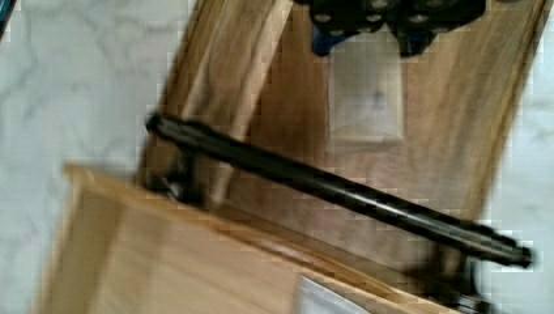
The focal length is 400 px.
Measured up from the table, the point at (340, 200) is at 0.075 meters.
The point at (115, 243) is 0.024 meters above the table.
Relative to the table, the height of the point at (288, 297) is 0.026 meters.
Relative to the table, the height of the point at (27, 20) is 0.000 meters.
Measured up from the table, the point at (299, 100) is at 0.016 meters.
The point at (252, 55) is 0.016 meters above the table.
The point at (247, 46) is 0.016 meters above the table.
